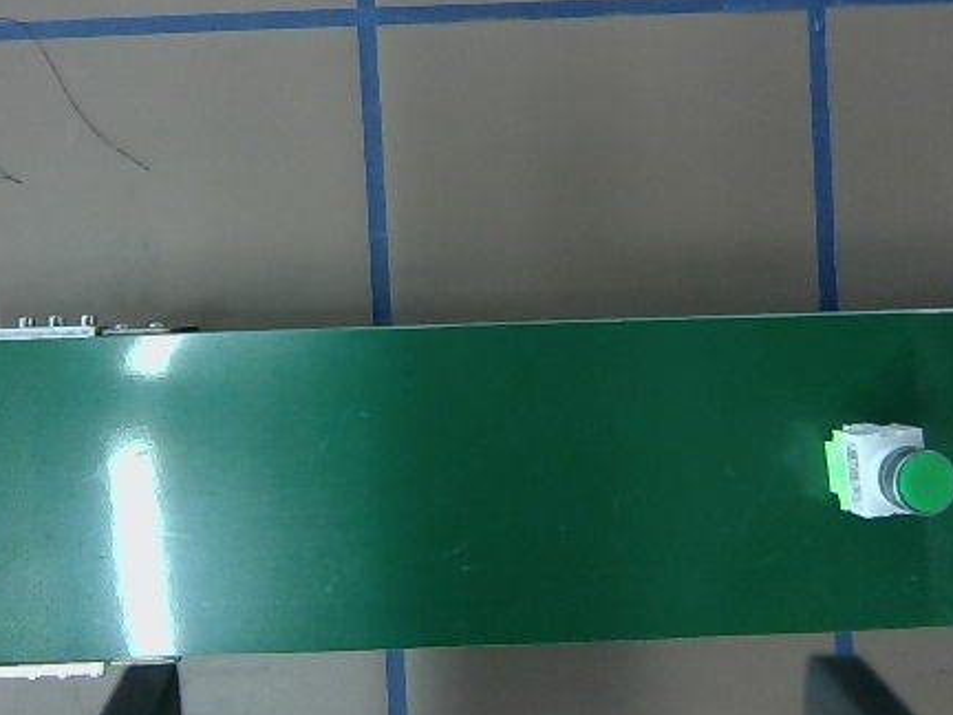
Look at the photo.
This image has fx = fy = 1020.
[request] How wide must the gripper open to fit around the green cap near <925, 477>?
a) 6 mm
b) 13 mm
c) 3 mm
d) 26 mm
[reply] d) 26 mm
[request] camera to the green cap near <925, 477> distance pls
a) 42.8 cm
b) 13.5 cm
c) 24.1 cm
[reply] a) 42.8 cm
